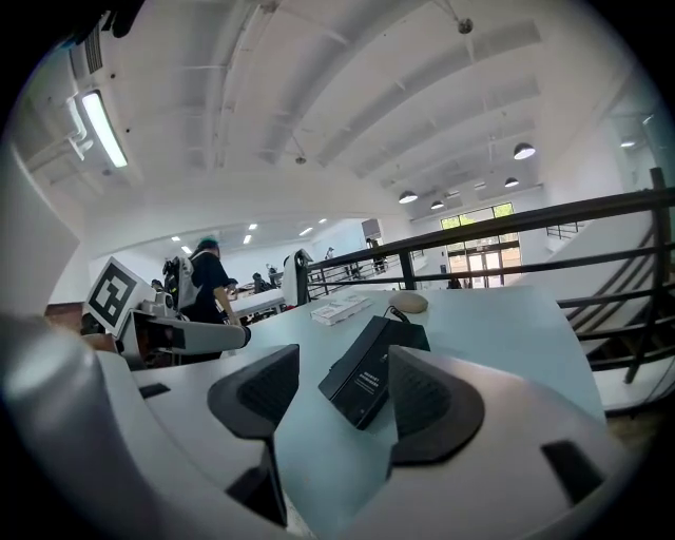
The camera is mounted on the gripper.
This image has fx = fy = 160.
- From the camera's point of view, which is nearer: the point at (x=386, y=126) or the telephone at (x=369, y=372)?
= telephone at (x=369, y=372)
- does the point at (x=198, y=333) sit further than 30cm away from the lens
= No.
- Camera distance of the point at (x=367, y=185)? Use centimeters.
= 500.4
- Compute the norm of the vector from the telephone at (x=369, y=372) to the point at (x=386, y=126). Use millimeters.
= 4420
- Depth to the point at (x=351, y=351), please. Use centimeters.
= 29.4
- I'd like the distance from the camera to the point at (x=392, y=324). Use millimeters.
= 298
